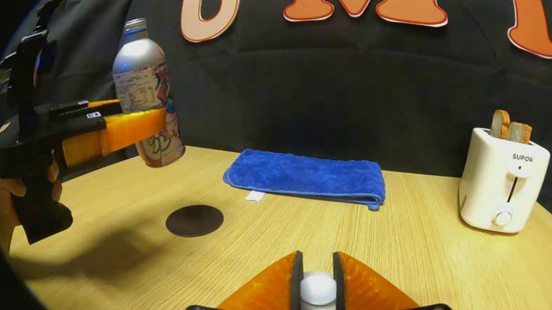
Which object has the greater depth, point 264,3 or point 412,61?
Point 264,3 is the farther one.
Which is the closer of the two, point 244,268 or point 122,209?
The nearer one is point 244,268.
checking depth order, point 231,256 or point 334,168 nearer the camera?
Looks like point 231,256.
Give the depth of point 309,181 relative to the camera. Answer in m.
The depth is 0.461 m.
